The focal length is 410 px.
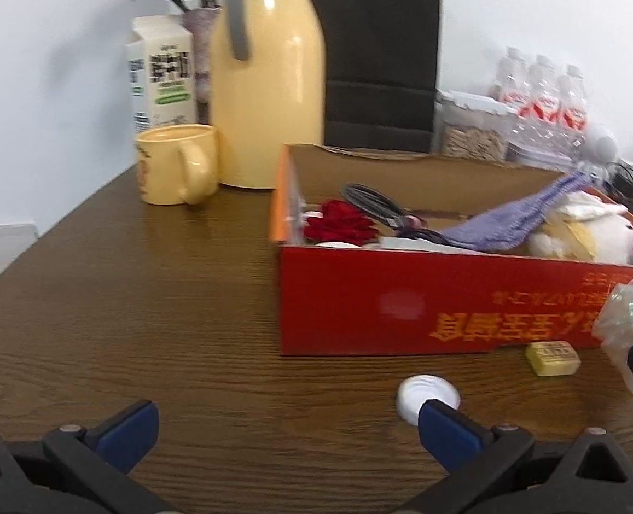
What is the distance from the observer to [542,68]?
23.53 inches

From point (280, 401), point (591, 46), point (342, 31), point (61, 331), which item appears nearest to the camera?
point (280, 401)

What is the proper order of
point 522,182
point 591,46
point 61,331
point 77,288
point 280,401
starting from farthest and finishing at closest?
point 591,46, point 522,182, point 77,288, point 61,331, point 280,401

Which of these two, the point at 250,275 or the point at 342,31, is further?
the point at 342,31

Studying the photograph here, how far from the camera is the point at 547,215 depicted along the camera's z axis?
9.62 inches

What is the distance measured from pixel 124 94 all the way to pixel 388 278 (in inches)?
27.02

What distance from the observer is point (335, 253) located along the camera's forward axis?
19.4 centimetres

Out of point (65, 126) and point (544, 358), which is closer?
point (544, 358)

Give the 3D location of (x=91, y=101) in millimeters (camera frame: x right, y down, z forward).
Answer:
(-428, -316, 668)

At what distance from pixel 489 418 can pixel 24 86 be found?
3.097 feet

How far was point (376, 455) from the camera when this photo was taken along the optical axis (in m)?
0.17

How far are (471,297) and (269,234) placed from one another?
0.21m

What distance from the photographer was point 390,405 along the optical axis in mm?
201

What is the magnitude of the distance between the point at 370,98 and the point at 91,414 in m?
0.54

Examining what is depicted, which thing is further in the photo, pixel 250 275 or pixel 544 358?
pixel 250 275

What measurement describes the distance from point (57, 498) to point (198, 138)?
0.41 m

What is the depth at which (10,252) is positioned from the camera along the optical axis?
81.6 cm

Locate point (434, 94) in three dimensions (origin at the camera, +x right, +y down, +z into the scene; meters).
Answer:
(0.176, -0.243, 0.555)

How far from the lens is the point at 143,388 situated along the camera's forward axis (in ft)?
0.66

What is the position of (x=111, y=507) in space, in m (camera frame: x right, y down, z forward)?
(-0.036, 0.044, 0.055)

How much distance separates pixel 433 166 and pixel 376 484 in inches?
13.04

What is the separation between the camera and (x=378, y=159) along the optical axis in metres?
0.40

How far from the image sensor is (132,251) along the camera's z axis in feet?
1.12
